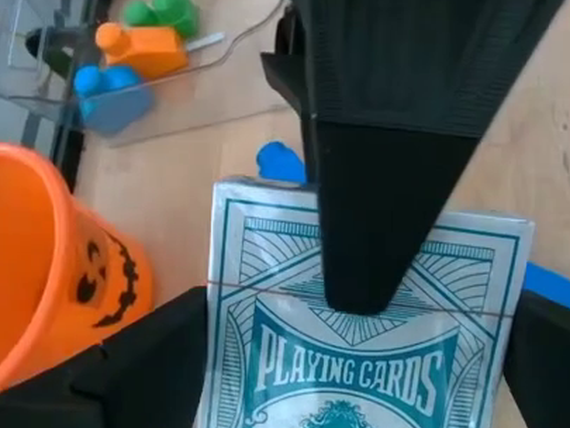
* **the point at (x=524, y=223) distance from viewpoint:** 8.8 cm
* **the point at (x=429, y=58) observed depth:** 6.6 cm
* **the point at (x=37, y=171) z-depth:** 28.7 cm
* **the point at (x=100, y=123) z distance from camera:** 43.8 cm
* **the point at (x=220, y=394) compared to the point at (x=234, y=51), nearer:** the point at (x=220, y=394)
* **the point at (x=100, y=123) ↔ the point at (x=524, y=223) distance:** 42.3 cm
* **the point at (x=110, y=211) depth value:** 42.8 cm
